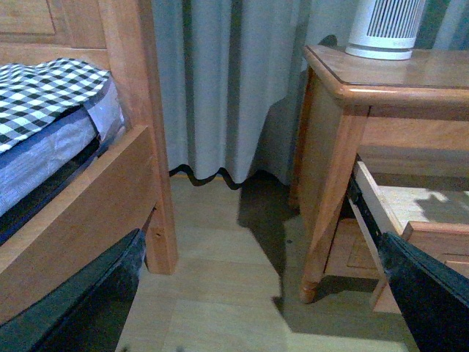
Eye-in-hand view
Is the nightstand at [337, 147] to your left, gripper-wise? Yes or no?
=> No.
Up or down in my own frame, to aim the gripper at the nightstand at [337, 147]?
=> down
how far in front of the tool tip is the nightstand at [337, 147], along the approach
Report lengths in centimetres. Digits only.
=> 32.3
